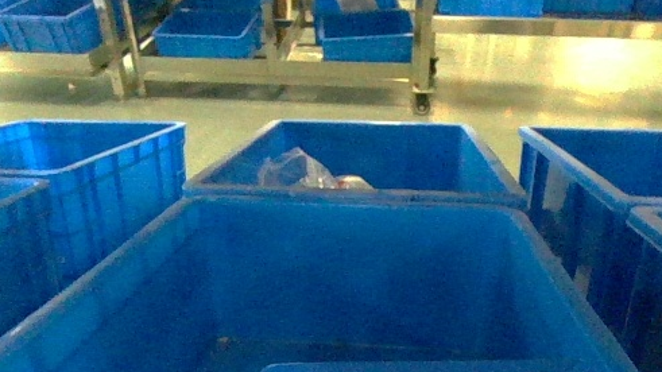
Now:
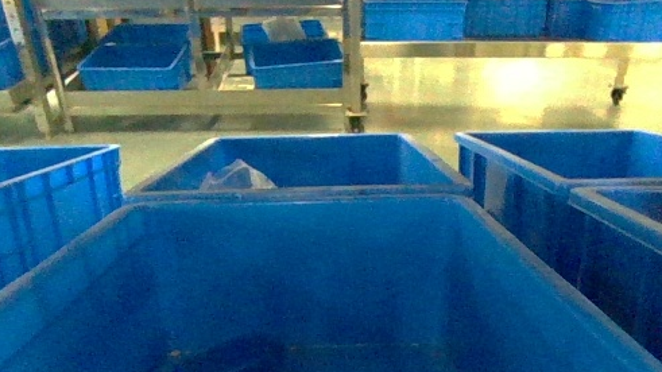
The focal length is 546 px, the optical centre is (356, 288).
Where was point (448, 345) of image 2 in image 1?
[488, 357]
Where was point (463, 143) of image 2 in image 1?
[527, 140]
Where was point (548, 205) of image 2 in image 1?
[606, 219]
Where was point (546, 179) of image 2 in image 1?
[606, 194]
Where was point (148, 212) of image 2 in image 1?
[205, 206]
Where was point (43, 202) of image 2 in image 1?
[111, 181]
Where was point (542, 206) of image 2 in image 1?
[601, 220]
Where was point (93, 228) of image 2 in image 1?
[151, 224]
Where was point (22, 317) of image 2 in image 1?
[81, 317]
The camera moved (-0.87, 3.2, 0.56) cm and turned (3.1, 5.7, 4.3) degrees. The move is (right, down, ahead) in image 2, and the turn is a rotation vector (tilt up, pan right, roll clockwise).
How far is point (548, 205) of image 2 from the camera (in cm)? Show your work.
Same point in image 1: (606, 219)
Lens distortion: small
Corrected for the turn = (606, 219) rotated by (-3.1, -5.7, -4.3) degrees = (537, 235)
Shift in y = 235 - 205 = 30 px
Pixels from centre = 235 - 288 = -53 px
Depth = (focal length * move down - pixels from centre * move ahead) / shift = (546 * 3.2 - (-53) * 0.56) / 30 = (1747.2 - (-29.68)) / 30 = 1776.88 / 30 = 59.2 cm
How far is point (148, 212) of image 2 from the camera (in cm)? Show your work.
Same point in image 1: (205, 206)
Lens distortion: small
Corrected for the turn = (205, 206) rotated by (-3.1, -5.7, -4.3) degrees = (141, 248)
Shift in y = 248 - 212 = 36 px
Pixels from centre = 248 - 288 = -40 px
Depth = (focal length * move down - pixels from centre * move ahead) / shift = (546 * 3.2 - (-40) * 0.56) / 36 = (1747.2 - (-22.4)) / 36 = 1769.6 / 36 = 49.2 cm
